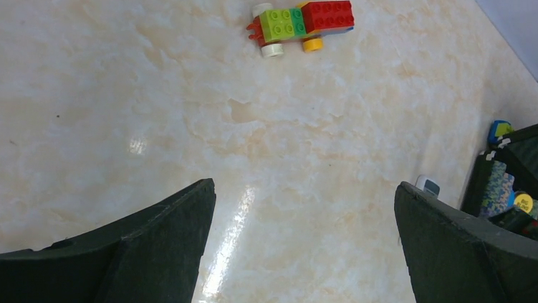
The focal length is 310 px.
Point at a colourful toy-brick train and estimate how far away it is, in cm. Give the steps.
Position in the image: (318, 19)
Endpoints: (253, 31), (353, 26)
Span in pixels = √((353 − 253)² + (31 − 26)²) = 100 px
Real span ≈ 12.6 cm
Distance from the camera = focal length × real span ÷ span in pixels = 310 × 12.6 ÷ 100 = 39.1 cm
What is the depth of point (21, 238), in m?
0.278
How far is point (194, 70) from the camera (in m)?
0.355
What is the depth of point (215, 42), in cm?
36.7
